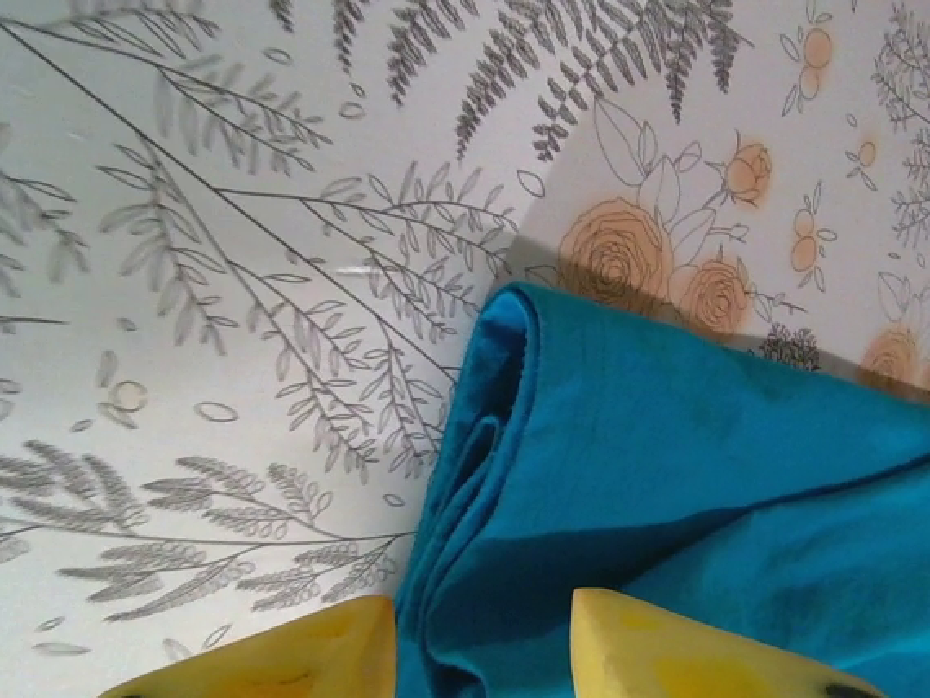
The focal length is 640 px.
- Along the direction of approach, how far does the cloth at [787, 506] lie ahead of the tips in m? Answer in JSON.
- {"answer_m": 0.097}
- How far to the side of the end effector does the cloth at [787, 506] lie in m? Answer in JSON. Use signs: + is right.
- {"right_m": 0.099}
